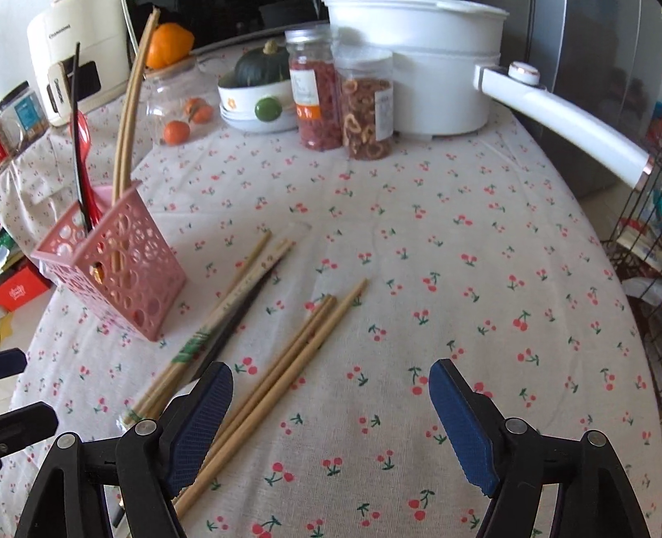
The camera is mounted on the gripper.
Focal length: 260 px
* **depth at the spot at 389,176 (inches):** 12
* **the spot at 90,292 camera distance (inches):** 6
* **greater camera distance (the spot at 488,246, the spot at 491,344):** spot at 488,246
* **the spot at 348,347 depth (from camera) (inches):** 8
